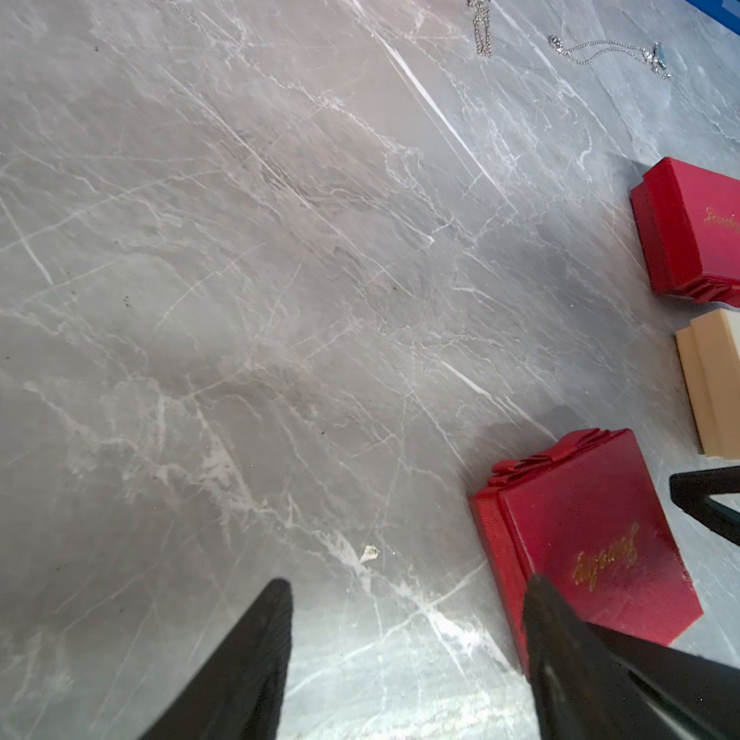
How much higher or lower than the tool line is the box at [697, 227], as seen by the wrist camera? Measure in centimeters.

Jog 3.9 centimetres up.

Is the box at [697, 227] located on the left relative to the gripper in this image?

no

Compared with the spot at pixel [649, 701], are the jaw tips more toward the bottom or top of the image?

The jaw tips are closer to the top edge than the spot at pixel [649, 701].

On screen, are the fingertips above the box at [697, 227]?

No.

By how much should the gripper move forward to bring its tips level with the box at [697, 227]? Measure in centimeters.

It's 22.2 centimetres.

